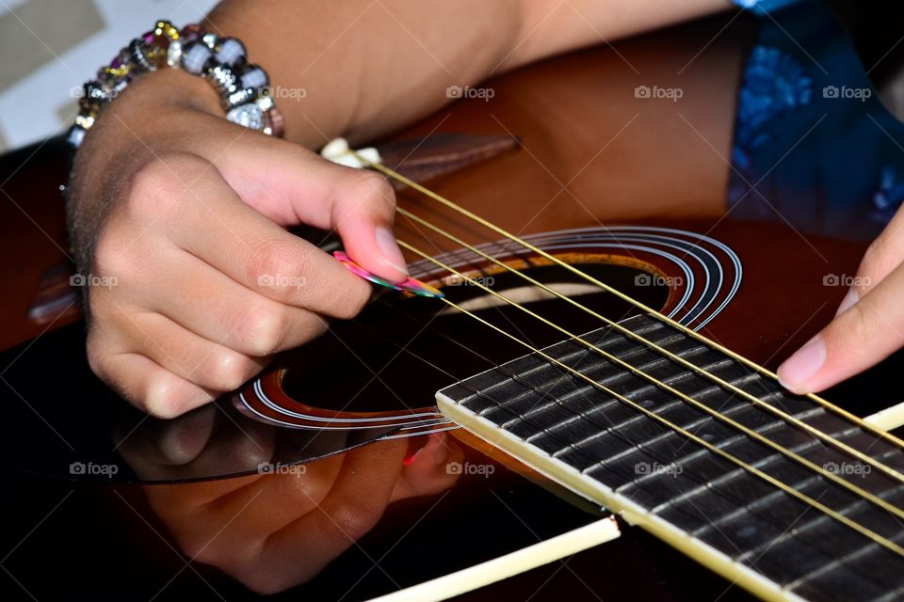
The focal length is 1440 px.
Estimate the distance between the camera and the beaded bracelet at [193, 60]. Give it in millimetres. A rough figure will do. 431 millimeters, roughly.
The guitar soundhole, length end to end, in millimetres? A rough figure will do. close to 103 millimeters
